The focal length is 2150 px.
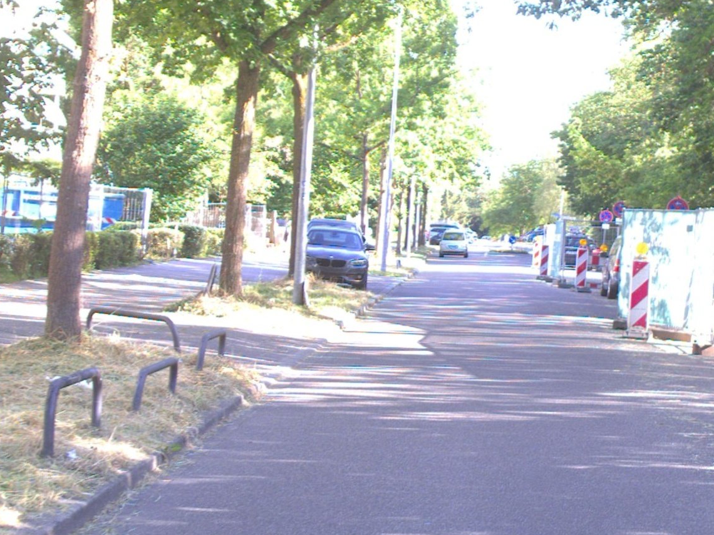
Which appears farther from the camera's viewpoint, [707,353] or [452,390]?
[707,353]

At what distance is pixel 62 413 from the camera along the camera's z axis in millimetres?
13834

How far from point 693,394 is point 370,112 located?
179 feet

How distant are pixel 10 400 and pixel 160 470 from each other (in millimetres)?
2482

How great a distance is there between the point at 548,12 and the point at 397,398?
61.2 feet

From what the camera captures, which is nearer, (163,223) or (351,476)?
(351,476)

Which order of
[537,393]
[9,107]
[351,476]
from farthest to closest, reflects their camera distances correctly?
[9,107], [537,393], [351,476]

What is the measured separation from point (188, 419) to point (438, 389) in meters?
5.97

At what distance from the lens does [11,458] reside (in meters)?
11.8

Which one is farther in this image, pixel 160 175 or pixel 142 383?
pixel 160 175

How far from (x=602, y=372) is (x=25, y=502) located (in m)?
13.7

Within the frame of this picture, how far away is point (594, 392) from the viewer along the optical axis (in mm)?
20816

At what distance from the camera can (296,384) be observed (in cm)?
2068

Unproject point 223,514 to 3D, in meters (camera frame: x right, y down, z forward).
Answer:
(-0.71, 1.30, 11.39)

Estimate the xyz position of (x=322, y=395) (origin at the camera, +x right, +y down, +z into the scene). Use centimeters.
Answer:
(-31, 116, 1958)

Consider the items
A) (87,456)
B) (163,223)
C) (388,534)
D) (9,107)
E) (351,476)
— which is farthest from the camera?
(163,223)

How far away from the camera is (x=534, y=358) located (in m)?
26.1

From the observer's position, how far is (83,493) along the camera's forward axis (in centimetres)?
1105

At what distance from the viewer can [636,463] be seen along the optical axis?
14.4 metres

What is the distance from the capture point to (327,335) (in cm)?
2896

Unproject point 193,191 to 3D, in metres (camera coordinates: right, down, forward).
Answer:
(-5.28, -2.44, 69.34)

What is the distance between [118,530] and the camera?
424 inches

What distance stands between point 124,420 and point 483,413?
15.2 feet
